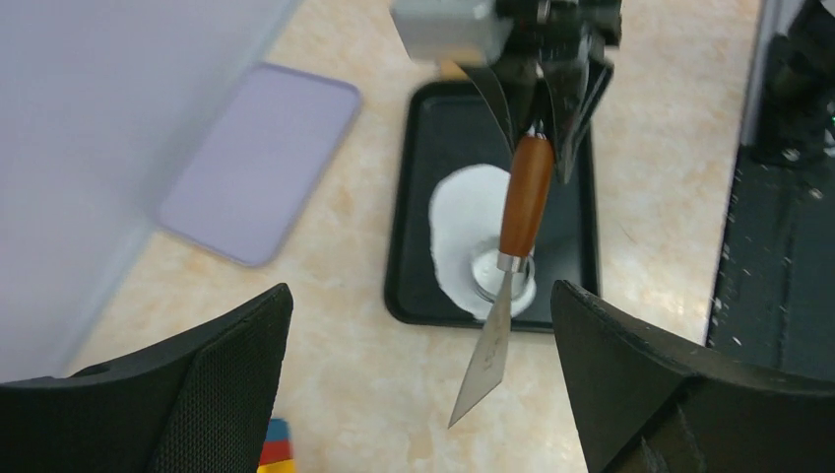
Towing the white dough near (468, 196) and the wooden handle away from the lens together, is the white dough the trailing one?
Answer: no
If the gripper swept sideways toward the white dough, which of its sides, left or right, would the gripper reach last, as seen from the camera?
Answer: right
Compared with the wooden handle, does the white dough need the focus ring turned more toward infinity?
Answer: yes
